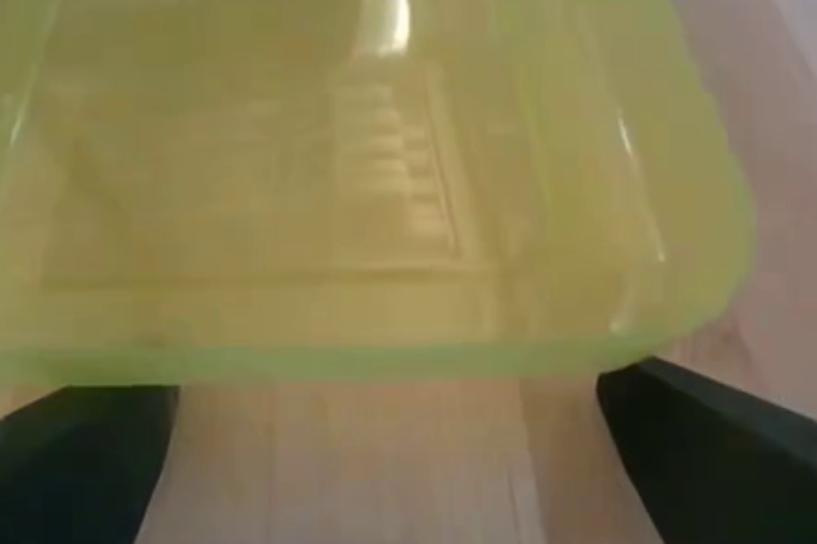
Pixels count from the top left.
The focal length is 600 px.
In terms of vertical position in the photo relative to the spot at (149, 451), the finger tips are further up.
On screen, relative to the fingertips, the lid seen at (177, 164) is higher.
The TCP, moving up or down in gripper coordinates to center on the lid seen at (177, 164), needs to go 3.3 centimeters up.
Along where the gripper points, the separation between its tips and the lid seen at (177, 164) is 3.7 centimeters.
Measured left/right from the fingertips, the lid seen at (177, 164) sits 4.7 centimeters left.
